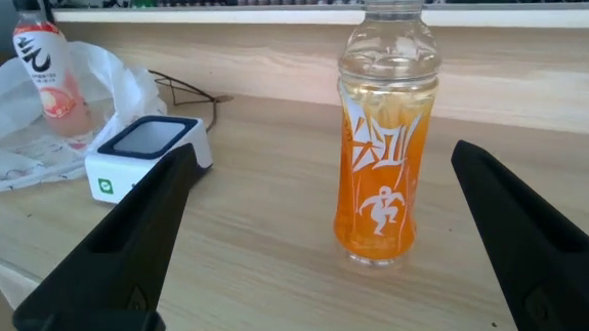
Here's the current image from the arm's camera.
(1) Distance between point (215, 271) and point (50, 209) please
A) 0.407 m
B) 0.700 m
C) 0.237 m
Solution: C
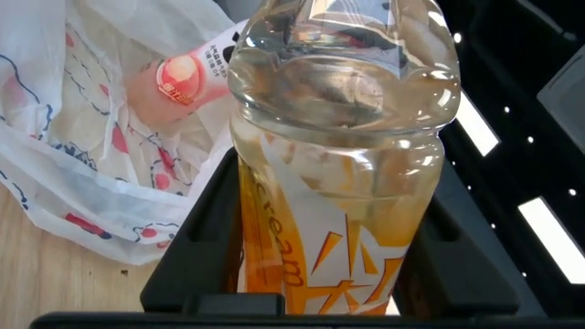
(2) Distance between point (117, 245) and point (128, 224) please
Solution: 0.016 m
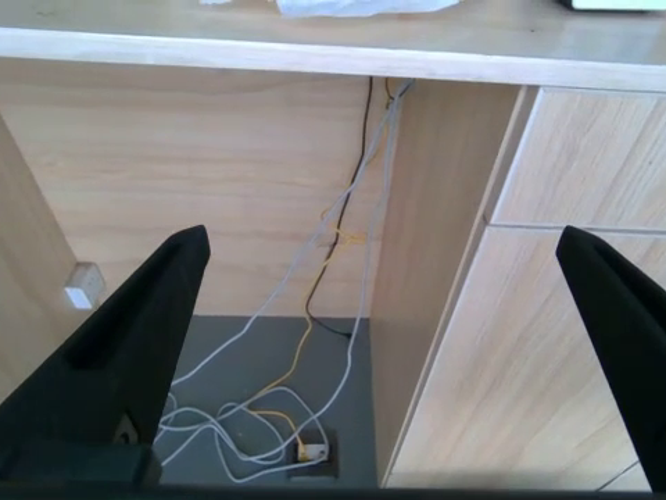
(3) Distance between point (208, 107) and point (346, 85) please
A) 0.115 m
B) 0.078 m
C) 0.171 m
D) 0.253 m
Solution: D
